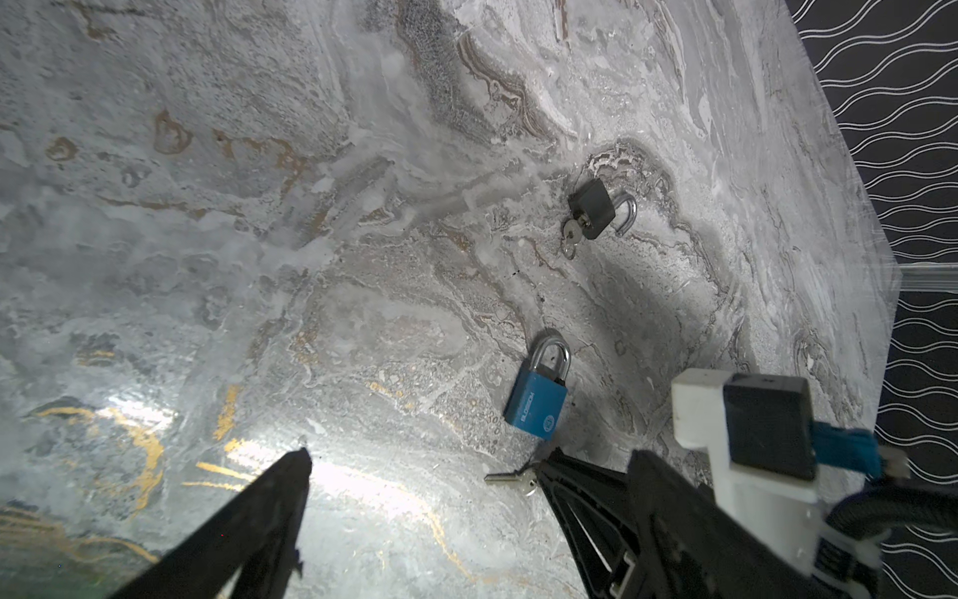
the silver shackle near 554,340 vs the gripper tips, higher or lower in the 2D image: higher
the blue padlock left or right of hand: right
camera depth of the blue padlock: 21.5 centimetres
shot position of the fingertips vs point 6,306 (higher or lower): lower
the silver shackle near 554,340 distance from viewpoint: 23.0 centimetres
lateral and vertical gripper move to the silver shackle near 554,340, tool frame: 5.9 centimetres to the right; 5.0 centimetres down
